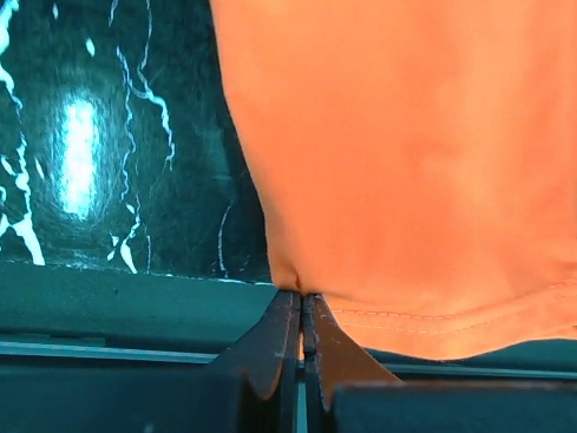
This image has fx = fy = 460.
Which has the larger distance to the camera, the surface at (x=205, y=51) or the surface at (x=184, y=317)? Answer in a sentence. The surface at (x=184, y=317) is more distant.
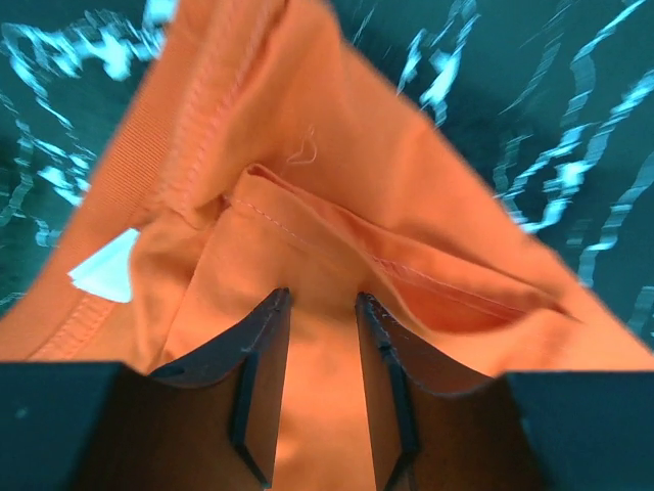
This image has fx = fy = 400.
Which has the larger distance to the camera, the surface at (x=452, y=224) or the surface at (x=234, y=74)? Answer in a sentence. The surface at (x=452, y=224) is more distant.
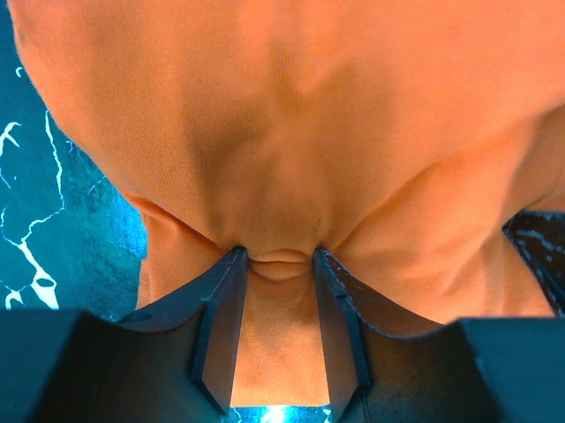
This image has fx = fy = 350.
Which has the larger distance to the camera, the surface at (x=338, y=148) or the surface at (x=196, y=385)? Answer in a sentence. The surface at (x=338, y=148) is more distant.
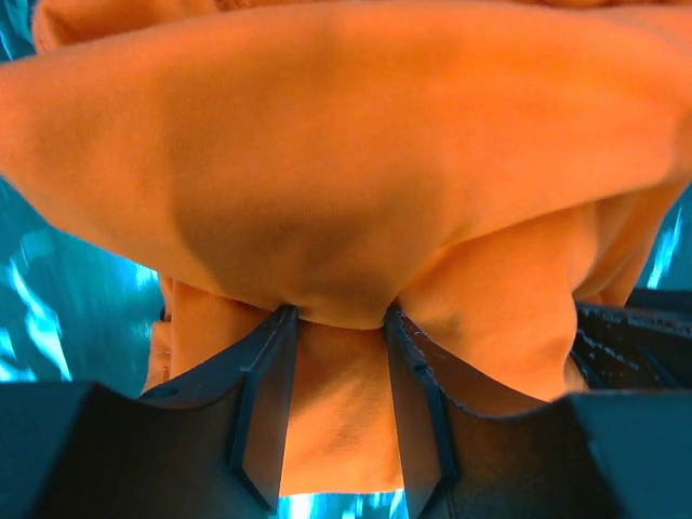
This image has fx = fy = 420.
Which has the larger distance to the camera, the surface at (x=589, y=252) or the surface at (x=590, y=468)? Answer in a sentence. The surface at (x=589, y=252) is more distant.
